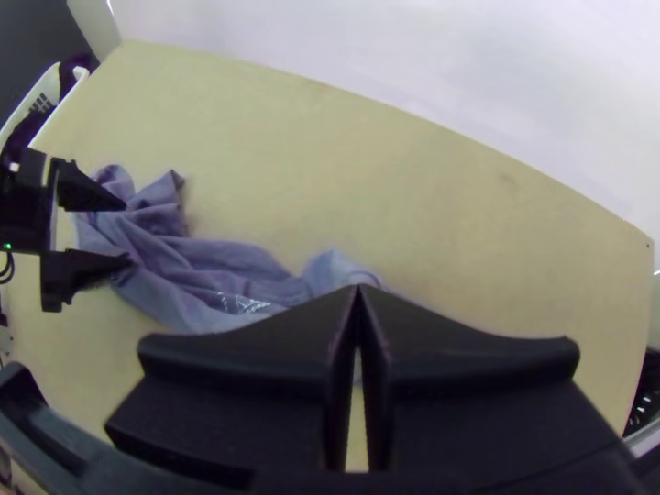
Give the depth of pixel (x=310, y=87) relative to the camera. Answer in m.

0.429

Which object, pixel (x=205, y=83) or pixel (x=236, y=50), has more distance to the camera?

pixel (x=236, y=50)

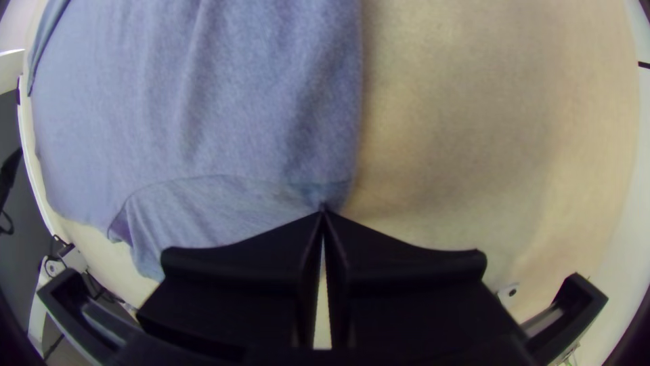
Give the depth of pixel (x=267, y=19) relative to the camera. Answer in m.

0.088

